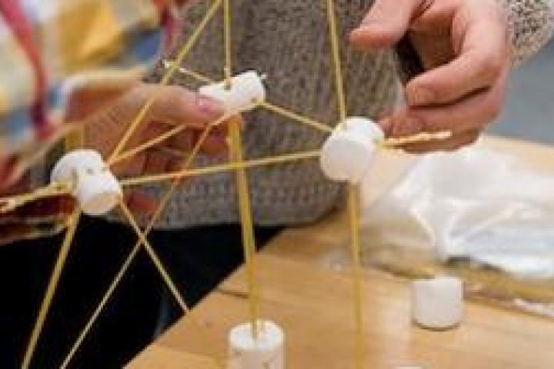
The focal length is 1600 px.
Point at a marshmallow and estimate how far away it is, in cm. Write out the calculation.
Position in the image: (88, 181)
Edge pixels: (65, 155), (113, 207)
Size in the image = √((113 − 65)² + (207 − 155)²) = 71 px
Actual size ≈ 3.1 cm
Depth = focal length × actual size ÷ size in the image = 1600 × 3.1 ÷ 71 = 69.9 cm
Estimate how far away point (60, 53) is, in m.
0.492
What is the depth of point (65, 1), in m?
0.493
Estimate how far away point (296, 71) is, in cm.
97.6
